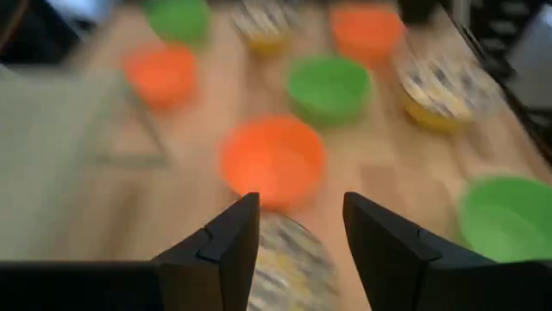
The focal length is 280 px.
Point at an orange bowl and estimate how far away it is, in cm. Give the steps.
Pixel: (273, 161)
Edge pixels: (230, 136), (318, 184)
Apparent size = sqrt((318 - 230)^2 + (184 - 136)^2) = 100 px
Physical size: about 11.8 cm
Depth = focal length * physical size / apparent size = 280 * 11.8 / 100 = 33.0 cm
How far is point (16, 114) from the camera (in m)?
0.228
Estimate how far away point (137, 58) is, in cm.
44.8
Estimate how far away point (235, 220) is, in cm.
8.0
